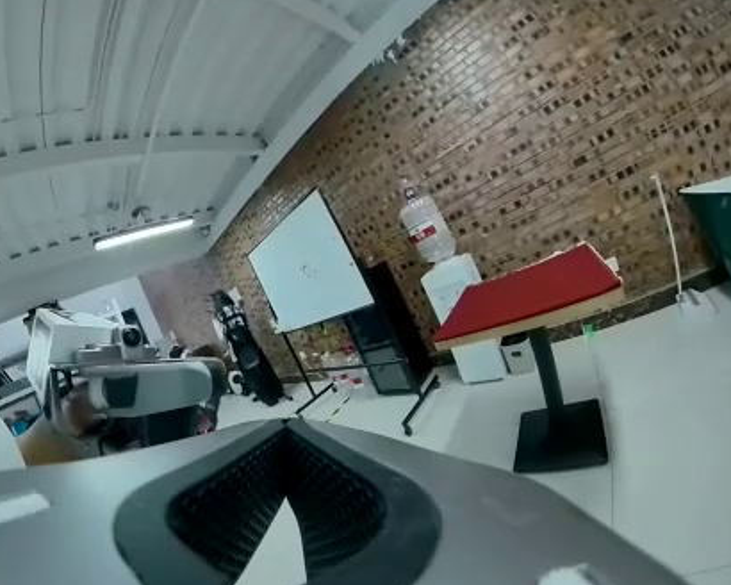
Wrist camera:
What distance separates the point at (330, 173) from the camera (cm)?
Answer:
235.9 cm
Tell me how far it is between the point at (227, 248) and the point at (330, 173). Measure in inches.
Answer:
84.3 in
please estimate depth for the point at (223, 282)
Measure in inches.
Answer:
154.1 in
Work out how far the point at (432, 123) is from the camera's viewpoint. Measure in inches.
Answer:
71.7 in
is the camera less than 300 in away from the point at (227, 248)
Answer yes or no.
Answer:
Yes
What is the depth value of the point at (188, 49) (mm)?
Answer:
1150 mm
